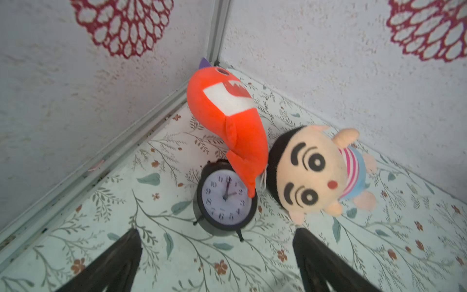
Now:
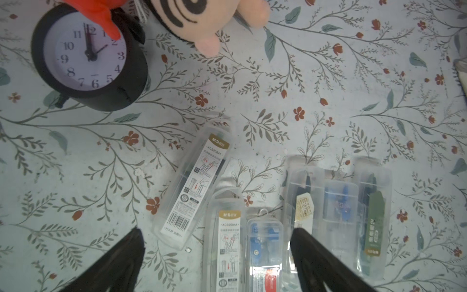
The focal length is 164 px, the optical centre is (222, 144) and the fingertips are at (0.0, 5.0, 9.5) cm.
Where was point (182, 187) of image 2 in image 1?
out of view
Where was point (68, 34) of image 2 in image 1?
[215, 177]
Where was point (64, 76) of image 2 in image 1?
[207, 204]
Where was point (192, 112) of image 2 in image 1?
[273, 263]
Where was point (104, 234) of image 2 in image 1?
out of view
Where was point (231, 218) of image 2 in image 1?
out of view
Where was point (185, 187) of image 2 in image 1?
out of view
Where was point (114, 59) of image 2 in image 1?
[237, 203]
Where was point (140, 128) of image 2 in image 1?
[230, 261]
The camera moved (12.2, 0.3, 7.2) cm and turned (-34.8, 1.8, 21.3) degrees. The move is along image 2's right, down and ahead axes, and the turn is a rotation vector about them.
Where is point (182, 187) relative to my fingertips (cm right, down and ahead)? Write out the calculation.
Same point in image 1: out of view, so can't triangulate
Depth by eye ≈ 18.0 cm
Right of the camera ≈ -4.4 cm
Down from the camera ≈ 4.4 cm
Offset = (right, down, depth) - fingertips = (-4.4, 4.4, 18.0) - (0.0, 5.0, 9.5) = (-4.4, -0.6, 8.5) cm
Would the fingertips close on that exact spot? no
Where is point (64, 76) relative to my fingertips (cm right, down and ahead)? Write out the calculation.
Same point in image 1: (207, 204)
Lens distortion: small
Without the rotation = (207, 204) rotated by (34.8, -1.8, -21.3) degrees = (206, 106)
Parallax in x = 206 - 64 = 142 px
Pixels from centre = 206 - 222 = -16 px
Depth = (focal length · move right - pixels from centre · move ahead) / parallax = (164 · 12.2 - (-16) · 7.2) / 142 = (2000.8 - (-115.2)) / 142 = 2116 / 142 = 14.9 cm
Right of the camera ≈ -14.4 cm
Down from the camera ≈ -5.8 cm
Offset = (right, down, depth) - fingertips = (-14.4, -5.8, 14.9) - (0.0, 5.0, 9.5) = (-14.4, -10.8, 5.4) cm
Would the fingertips close on that exact spot? no
